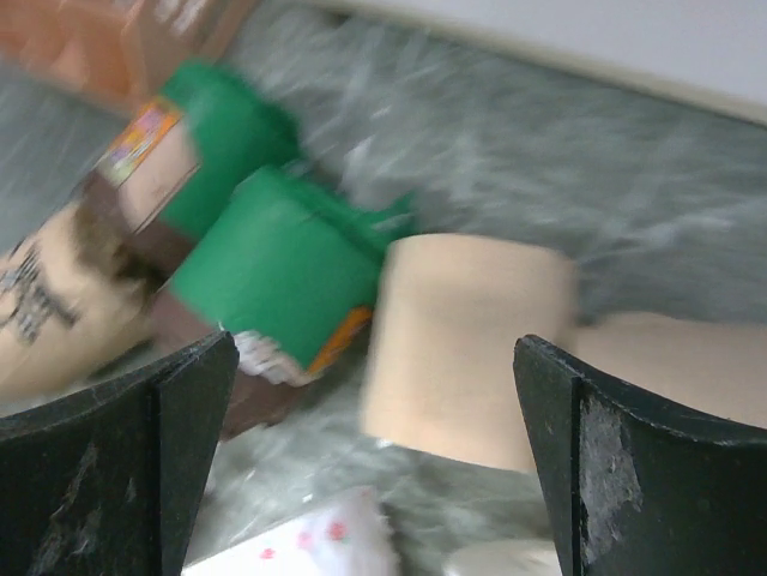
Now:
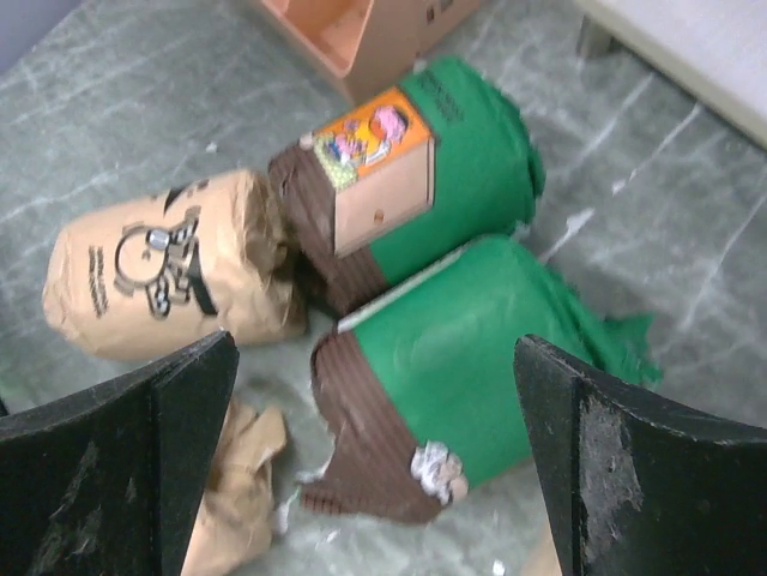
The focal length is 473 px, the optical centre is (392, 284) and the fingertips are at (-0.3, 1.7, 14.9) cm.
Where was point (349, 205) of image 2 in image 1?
[134, 191]
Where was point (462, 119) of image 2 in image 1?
[199, 95]
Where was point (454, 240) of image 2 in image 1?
[229, 190]
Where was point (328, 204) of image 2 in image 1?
[113, 197]
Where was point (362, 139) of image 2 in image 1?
[131, 141]
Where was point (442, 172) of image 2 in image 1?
[198, 138]
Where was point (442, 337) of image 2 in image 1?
[233, 262]
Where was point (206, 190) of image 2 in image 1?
[45, 226]
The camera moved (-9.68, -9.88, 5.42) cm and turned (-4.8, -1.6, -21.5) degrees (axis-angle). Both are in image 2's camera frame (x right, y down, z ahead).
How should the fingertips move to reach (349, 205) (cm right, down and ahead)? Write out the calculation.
In image 1: (134, 191)
Lens distortion: small
With the camera's turn undone = (134, 191) rotated by (4.8, 1.6, 21.5) degrees = (203, 64)
Parallax in x = 203 - 349 = -146 px
Pixels from centre = 203 - 392 = -189 px
Depth = (focal length * move right - pixels from centre * move ahead) / parallax = (473 * (-9.68) - (-189) * 5.42) / (-146) = (-4578.64 - (-1024.38)) / (-146) = -3554.26 / (-146) = 24.3 cm
Right of the camera = (x - centre x) * depth / focal length = (349 - 392) * 24.3 / 473 = -2.2 cm
Down from the camera = (y - centre y) * depth / focal length = (205 - 284) * 24.3 / 473 = -4.1 cm
From the fingertips = (right, down, depth) - fingertips = (-2.2, -4.1, 24.3) - (-0.3, 1.7, 14.9) = (-1.9, -5.8, 9.4) cm
Between the fingers? no
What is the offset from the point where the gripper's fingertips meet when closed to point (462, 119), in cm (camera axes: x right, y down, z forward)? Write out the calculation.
In image 1: (199, 95)
Lens distortion: small
With the camera's turn undone = (199, 95) rotated by (4.8, 1.6, 21.5) degrees = (299, -8)
Parallax in x = 299 - 462 = -163 px
Pixels from centre = 299 - 392 = -93 px
Depth = (focal length * move right - pixels from centre * move ahead) / parallax = (473 * (-9.68) - (-93) * 5.42) / (-163) = (-4578.64 - (-504.06)) / (-163) = -4074.58 / (-163) = 25.0 cm
Right of the camera = (x - centre x) * depth / focal length = (462 - 392) * 25.0 / 473 = 3.7 cm
Down from the camera = (y - centre y) * depth / focal length = (119 - 284) * 25.0 / 473 = -8.7 cm
From the fingertips = (right, down, depth) - fingertips = (3.7, -8.7, 25.0) - (-0.3, 1.7, 14.9) = (4.0, -10.4, 10.1) cm
Between the fingers? no
